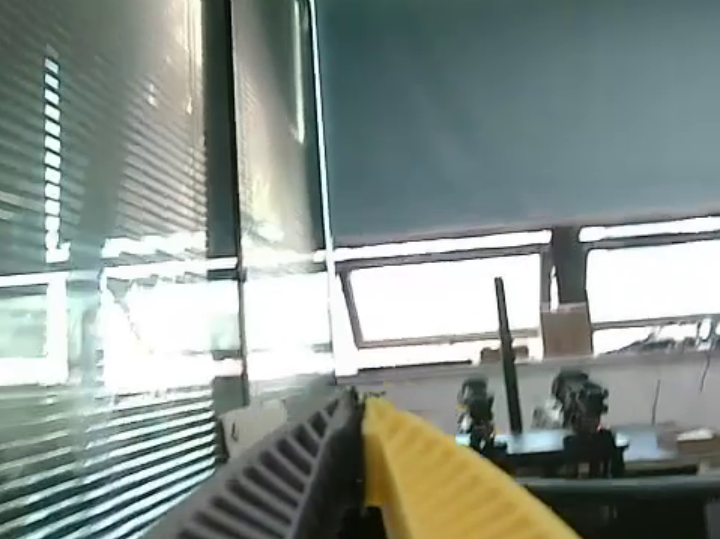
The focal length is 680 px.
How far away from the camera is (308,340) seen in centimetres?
199.9

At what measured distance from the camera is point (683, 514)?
72.1 centimetres

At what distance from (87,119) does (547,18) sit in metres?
1.85

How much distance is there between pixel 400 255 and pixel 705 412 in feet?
3.79

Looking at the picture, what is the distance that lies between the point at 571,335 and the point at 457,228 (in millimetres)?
548

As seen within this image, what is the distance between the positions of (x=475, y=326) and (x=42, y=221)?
1711mm

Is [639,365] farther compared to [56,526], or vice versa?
[639,365]

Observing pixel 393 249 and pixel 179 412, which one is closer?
pixel 179 412

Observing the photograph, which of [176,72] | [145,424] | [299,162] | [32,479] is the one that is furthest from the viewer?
[299,162]

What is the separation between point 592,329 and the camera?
7.626ft

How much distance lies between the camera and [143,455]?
1.07 metres

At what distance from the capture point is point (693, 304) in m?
2.27

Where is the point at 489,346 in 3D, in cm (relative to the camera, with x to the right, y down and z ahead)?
(45.6, 27.1, 237.2)

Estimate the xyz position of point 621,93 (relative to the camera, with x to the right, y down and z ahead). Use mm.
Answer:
(904, -609, 2296)

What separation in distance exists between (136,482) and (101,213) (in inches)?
15.94

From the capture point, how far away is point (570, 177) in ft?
7.54

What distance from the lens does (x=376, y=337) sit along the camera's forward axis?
2.46 m

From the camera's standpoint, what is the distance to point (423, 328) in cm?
243.1

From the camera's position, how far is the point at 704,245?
227.0 cm

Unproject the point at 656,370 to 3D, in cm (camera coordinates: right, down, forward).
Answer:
(100.6, 34.3, 225.2)

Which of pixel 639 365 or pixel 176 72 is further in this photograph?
pixel 639 365

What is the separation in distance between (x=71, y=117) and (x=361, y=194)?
1.52 meters

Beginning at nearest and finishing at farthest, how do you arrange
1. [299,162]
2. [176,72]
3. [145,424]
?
[145,424] → [176,72] → [299,162]
